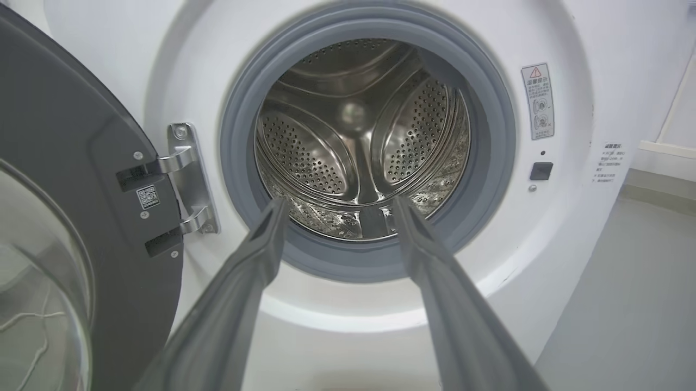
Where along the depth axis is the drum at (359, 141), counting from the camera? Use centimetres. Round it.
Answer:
around 69 centimetres
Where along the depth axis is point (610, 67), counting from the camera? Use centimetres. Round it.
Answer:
around 25 centimetres
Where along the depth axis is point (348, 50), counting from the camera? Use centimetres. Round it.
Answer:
around 58 centimetres
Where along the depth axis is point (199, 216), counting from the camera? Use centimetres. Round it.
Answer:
around 31 centimetres
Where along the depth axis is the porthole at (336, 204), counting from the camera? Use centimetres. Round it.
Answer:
around 76 centimetres
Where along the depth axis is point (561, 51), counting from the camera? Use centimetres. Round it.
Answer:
around 25 centimetres
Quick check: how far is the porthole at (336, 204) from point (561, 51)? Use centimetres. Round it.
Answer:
around 59 centimetres
